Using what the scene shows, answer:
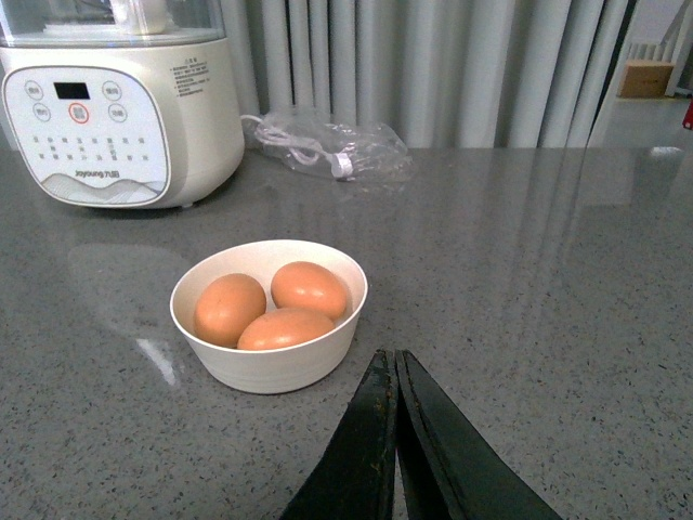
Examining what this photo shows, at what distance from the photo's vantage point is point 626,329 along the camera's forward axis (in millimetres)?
292

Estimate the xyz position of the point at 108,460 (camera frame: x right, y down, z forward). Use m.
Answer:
(-0.118, 0.096, 0.210)

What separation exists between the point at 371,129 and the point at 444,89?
0.572ft

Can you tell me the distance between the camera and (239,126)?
1.722 ft

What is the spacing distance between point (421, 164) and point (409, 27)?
195mm

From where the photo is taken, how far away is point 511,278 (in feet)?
1.15

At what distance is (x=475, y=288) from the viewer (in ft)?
1.11

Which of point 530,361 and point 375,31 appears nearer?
point 530,361

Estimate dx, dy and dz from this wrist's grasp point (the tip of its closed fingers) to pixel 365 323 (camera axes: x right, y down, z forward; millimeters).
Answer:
(5, 18, 202)

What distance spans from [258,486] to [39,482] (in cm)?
10.4

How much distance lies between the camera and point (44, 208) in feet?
1.57

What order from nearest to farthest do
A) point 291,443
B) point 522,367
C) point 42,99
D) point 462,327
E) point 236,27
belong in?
point 291,443, point 522,367, point 462,327, point 42,99, point 236,27

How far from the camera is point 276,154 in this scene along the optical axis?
62.3cm

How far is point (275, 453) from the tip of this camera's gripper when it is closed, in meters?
0.14

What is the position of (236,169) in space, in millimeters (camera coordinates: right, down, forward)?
(-150, -130, 583)

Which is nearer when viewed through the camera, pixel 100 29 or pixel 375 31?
pixel 100 29

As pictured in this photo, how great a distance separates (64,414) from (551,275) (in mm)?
352

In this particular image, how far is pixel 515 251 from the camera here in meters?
0.39

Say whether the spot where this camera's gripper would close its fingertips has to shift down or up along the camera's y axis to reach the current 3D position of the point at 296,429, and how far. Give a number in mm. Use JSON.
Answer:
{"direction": "down", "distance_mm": 64}

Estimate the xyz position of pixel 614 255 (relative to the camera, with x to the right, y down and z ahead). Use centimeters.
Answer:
(23.8, -0.9, 38.1)

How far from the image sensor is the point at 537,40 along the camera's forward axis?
1.987 feet

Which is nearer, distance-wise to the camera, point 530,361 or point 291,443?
point 291,443

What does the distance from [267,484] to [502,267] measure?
0.843ft

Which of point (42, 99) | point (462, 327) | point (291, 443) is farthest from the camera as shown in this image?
point (42, 99)

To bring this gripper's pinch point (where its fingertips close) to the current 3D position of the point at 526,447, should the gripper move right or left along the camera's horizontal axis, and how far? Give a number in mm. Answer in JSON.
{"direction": "right", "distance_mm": 82}

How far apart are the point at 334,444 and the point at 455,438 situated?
20 mm

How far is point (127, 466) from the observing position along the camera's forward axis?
0.21 m
